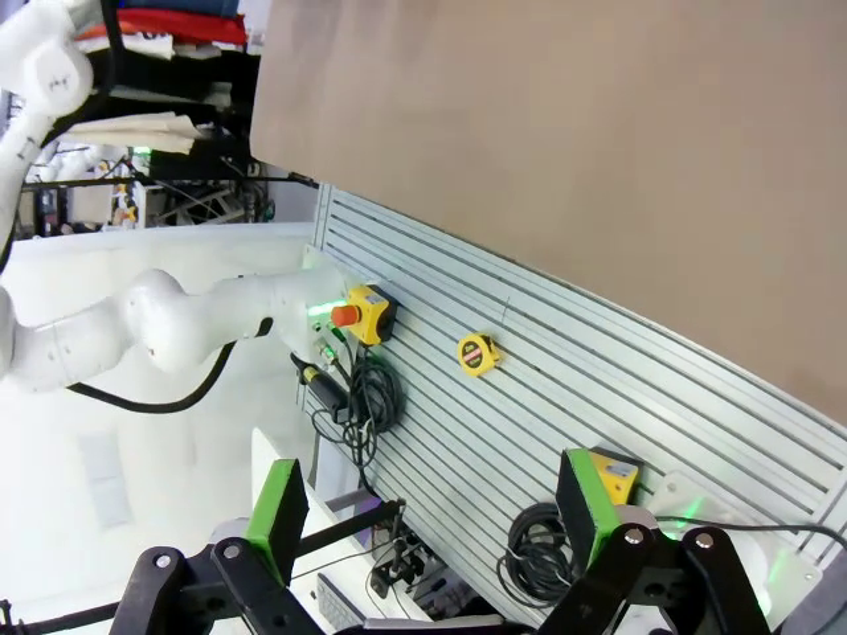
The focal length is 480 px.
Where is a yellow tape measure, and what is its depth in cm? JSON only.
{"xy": [478, 352], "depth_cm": 68.3}
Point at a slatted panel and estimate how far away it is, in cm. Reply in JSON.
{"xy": [555, 382], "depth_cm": 61.3}
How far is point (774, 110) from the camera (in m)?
0.260
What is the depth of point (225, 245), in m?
1.887
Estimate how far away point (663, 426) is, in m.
0.502
